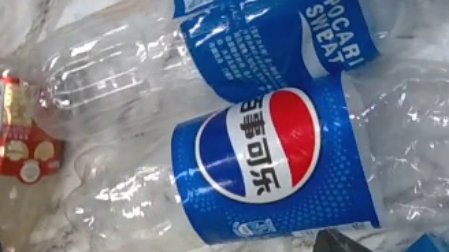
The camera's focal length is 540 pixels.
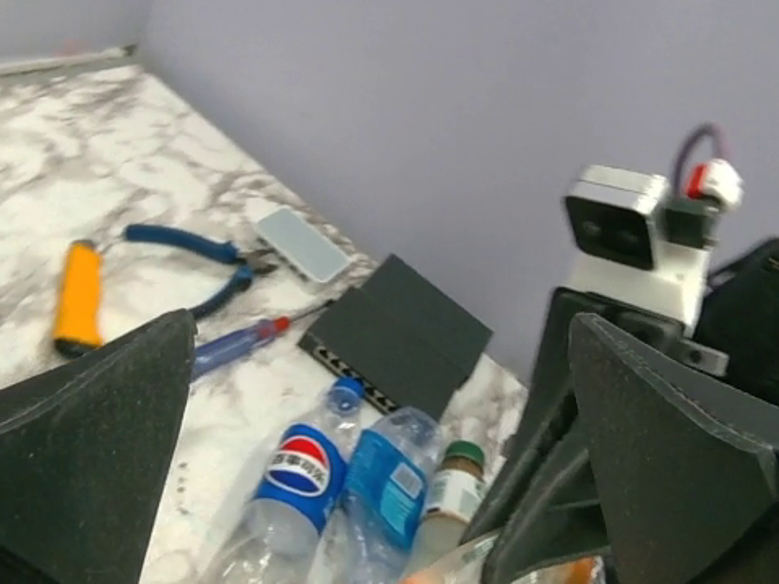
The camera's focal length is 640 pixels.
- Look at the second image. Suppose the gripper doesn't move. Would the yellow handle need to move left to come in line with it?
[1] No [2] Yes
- [1] No
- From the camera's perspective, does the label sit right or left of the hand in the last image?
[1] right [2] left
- [2] left
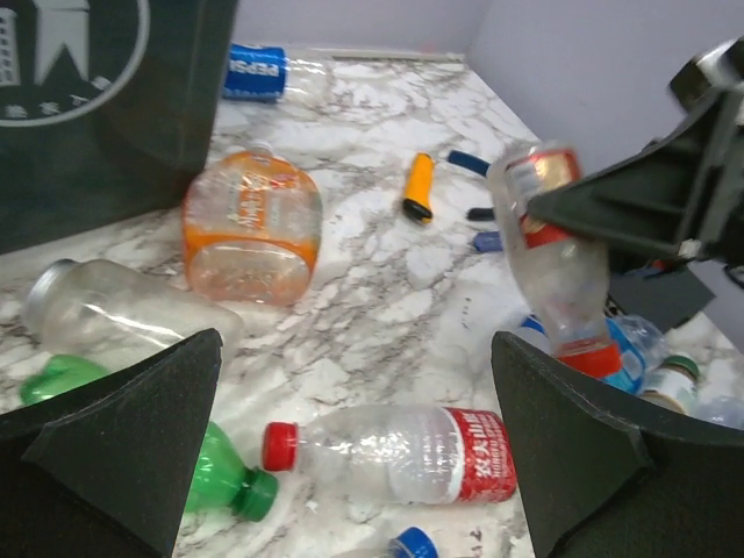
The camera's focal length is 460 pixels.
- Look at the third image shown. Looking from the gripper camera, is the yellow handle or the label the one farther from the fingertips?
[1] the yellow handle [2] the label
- [1] the yellow handle
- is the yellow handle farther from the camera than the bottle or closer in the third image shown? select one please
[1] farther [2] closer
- [1] farther
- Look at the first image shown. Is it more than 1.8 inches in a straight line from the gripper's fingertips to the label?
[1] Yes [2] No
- [1] Yes
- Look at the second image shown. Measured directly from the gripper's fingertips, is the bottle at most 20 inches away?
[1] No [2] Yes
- [2] Yes
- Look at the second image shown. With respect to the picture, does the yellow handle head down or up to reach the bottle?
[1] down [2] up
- [1] down
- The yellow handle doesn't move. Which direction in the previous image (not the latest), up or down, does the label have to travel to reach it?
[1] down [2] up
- [2] up
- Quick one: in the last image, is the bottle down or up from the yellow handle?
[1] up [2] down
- [2] down
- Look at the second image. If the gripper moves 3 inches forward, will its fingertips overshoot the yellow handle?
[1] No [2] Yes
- [1] No
